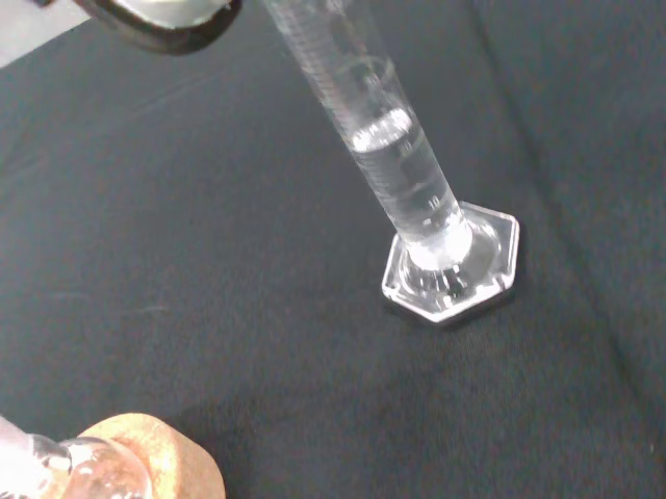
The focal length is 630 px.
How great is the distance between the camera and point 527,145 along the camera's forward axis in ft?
0.983

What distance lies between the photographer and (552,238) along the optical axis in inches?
10.12

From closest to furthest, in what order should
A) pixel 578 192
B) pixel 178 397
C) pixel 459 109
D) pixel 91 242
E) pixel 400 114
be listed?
pixel 400 114, pixel 578 192, pixel 178 397, pixel 459 109, pixel 91 242

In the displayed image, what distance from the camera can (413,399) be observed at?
237mm

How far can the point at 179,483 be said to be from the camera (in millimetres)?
225

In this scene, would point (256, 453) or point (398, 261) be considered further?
point (398, 261)

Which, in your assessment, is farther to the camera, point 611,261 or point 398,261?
point 398,261

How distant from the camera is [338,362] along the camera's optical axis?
10.45 inches

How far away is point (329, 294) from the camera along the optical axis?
29.4 cm

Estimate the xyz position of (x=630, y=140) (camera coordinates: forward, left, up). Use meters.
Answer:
(0.273, -0.125, 0.047)

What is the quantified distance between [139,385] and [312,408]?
10.5cm

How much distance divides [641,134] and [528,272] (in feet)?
0.269

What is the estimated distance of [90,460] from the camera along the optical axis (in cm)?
22.6

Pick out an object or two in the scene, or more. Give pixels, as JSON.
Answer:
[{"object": "cork ring", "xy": [141, 457]}, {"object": "clear graduated cylinder", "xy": [401, 156]}]

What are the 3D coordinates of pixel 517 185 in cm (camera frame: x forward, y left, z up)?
(28.5, -8.1, 2.9)

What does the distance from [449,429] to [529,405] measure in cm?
2.9

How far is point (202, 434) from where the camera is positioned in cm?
27.5

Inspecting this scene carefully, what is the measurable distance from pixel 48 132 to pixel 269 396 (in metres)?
0.464
